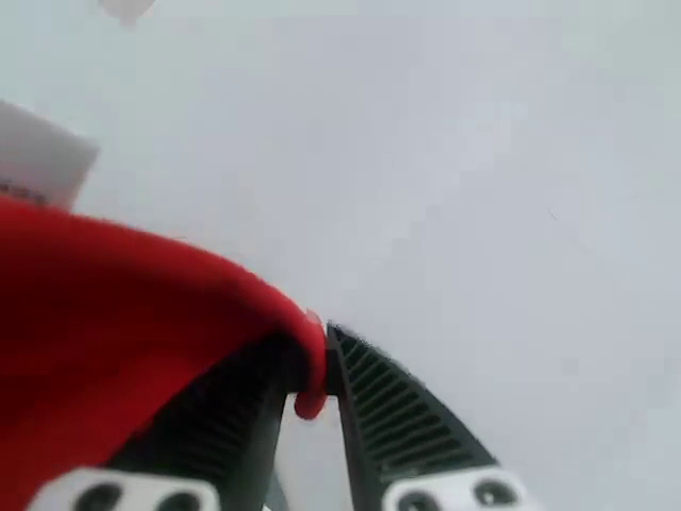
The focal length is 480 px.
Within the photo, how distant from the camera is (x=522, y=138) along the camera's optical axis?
623 mm

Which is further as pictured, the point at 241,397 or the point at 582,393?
the point at 582,393

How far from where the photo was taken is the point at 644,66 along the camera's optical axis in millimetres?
579

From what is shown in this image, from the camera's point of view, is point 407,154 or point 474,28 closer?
point 474,28

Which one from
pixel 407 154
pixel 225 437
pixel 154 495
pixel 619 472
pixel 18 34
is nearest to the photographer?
pixel 154 495

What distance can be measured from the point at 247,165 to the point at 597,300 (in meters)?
0.471

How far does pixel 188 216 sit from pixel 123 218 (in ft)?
0.257

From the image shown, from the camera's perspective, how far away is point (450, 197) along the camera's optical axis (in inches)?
25.82

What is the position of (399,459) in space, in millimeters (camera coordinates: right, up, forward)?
(9, -36, 86)

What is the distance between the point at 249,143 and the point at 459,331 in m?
0.368

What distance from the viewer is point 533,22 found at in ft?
1.945

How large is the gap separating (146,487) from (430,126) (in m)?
0.631

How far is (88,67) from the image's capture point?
0.505 metres

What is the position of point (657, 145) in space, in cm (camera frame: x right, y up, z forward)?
(36.8, 13.3, 57.7)

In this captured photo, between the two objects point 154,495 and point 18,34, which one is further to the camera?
point 18,34

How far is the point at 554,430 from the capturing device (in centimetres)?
58.3

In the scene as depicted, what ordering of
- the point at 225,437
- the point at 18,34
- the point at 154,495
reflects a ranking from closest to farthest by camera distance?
the point at 154,495 < the point at 225,437 < the point at 18,34

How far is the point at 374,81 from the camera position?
0.623 m

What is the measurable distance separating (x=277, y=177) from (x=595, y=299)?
435 millimetres

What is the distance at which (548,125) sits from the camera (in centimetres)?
61.4

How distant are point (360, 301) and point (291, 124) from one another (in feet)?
0.869

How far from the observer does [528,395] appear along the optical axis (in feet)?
1.956

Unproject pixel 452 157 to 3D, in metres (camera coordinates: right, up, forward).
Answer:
(0.139, 0.135, 0.654)
